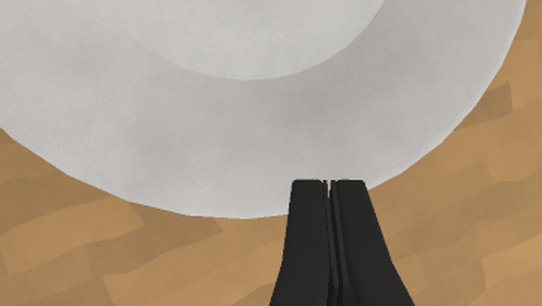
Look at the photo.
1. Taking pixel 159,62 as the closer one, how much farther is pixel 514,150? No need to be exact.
roughly 38 mm
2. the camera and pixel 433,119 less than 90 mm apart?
no
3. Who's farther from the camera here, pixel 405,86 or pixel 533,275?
pixel 533,275
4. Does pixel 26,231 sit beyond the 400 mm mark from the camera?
no
